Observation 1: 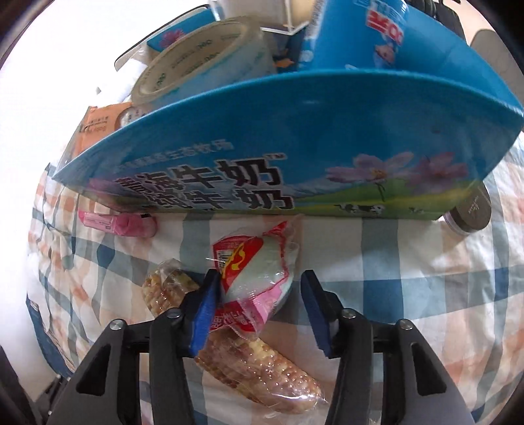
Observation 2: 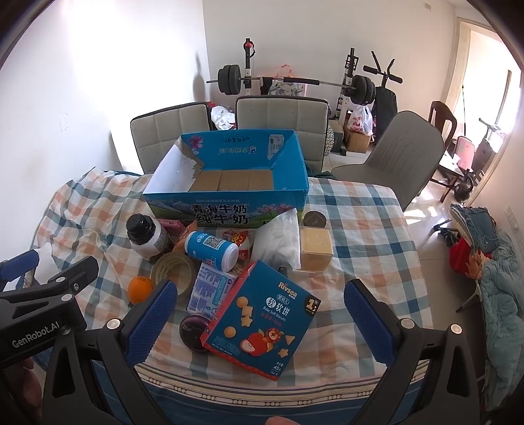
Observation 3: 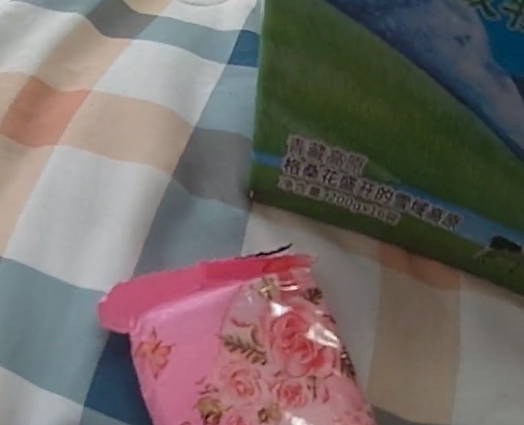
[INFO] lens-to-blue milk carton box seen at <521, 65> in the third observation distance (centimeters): 7.7
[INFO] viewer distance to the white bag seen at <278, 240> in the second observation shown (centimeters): 33.0
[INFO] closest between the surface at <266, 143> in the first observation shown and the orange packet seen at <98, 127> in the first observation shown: surface at <266, 143> in the first observation shown
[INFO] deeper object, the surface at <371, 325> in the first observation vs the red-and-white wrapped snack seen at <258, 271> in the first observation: red-and-white wrapped snack seen at <258, 271> in the first observation
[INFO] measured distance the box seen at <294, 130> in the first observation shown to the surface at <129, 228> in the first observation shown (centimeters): 16.1
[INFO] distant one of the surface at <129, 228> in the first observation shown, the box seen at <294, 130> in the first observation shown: surface at <129, 228> in the first observation shown
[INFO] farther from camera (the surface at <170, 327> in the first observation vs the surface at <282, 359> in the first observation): surface at <282, 359> in the first observation
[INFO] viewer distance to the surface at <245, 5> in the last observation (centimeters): 22.3
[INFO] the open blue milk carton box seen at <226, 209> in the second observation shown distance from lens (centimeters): 39.6
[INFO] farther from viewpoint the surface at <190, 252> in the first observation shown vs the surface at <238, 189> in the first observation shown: surface at <190, 252> in the first observation shown
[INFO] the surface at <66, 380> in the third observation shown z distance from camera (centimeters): 9.7
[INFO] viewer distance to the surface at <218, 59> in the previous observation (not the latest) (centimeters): 163.5
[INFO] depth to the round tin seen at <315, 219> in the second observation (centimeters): 44.0
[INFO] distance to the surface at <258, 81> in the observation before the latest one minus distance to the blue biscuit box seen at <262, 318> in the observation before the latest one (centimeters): 137.6
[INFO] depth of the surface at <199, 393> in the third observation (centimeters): 8.5
